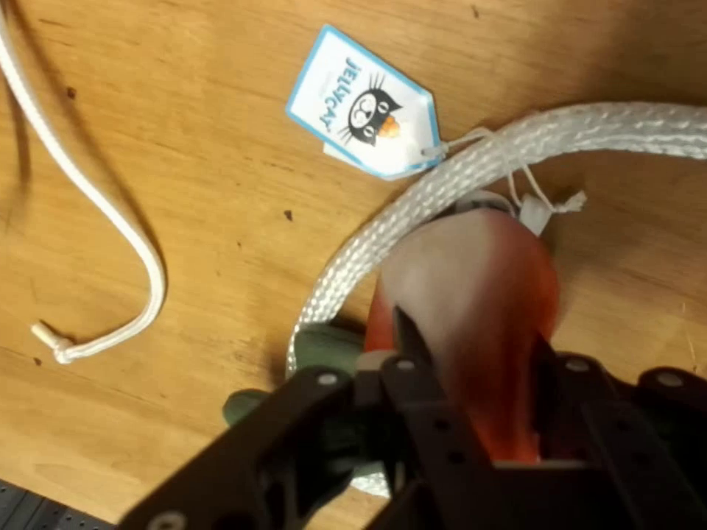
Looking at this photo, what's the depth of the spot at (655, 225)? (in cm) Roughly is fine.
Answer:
Close to 17 centimeters.
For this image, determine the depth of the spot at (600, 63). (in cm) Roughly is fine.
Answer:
I'd say 15 centimeters.
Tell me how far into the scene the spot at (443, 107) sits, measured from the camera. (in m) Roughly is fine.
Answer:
Its depth is about 0.17 meters.
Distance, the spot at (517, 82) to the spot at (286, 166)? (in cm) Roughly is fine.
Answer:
They're about 8 centimeters apart.
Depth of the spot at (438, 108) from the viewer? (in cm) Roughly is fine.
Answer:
I'd estimate 17 centimeters.
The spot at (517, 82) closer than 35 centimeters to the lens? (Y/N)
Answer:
Y
